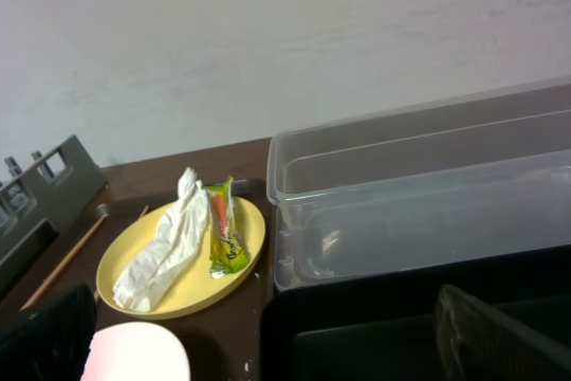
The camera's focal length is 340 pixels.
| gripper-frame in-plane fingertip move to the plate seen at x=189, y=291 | left: 7.0 cm; down: 15.8 cm |
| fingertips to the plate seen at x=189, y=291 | 25.6 cm |
